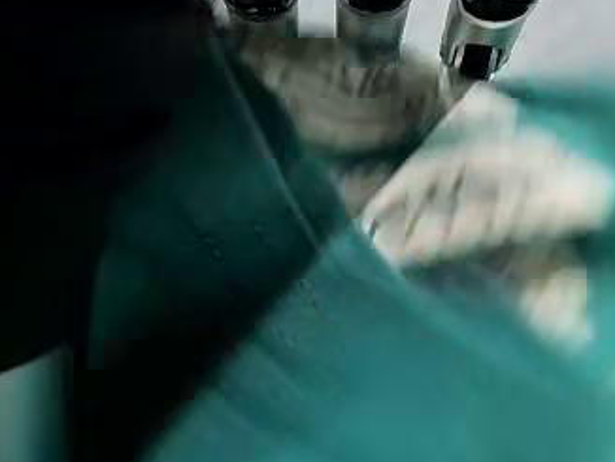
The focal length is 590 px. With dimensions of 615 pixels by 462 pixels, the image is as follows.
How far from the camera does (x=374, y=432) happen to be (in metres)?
0.12

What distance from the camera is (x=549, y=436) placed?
0.12m

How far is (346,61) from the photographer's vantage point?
144 mm

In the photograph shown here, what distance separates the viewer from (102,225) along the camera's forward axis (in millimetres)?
69

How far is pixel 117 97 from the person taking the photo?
0.06m

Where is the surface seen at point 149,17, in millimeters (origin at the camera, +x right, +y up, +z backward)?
(-15, 20, -59)

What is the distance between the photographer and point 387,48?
144 mm

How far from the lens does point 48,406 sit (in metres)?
0.07

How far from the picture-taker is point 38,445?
0.08 meters

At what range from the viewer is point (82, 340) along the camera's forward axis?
78 millimetres
